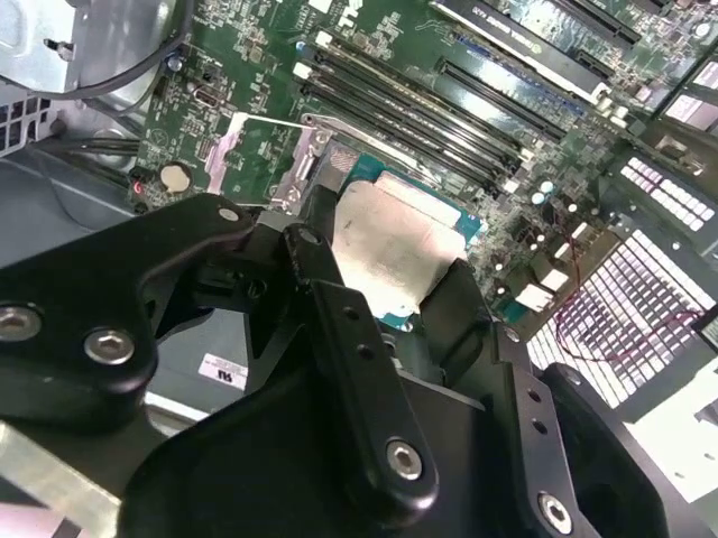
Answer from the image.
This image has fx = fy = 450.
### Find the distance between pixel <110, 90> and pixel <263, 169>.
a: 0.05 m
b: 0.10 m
b: 0.10 m

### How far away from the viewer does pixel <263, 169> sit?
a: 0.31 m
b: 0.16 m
a: 0.31 m

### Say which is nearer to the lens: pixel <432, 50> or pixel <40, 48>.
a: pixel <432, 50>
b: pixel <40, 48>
b: pixel <40, 48>

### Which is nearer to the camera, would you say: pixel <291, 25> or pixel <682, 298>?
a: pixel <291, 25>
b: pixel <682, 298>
b: pixel <682, 298>

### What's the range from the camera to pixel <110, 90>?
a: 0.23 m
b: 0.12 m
a: 0.23 m

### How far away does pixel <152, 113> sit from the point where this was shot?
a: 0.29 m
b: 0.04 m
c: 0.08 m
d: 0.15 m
a: 0.29 m

